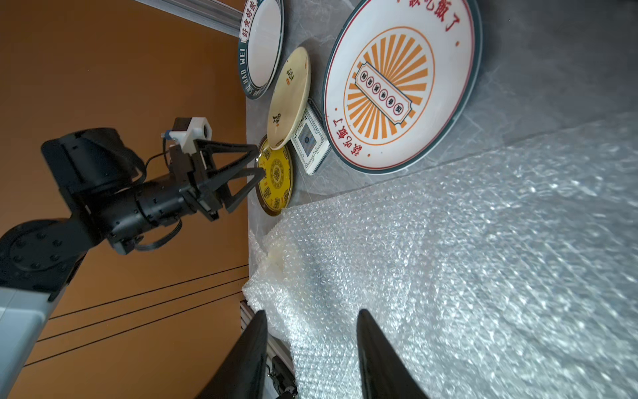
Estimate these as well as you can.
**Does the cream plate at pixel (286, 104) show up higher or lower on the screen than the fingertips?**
Higher

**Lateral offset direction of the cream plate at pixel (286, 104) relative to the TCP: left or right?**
Left

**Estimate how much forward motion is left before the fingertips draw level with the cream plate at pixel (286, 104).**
34.4 cm

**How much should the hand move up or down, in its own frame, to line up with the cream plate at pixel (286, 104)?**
4.7 cm up

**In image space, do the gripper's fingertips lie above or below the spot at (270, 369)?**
Above

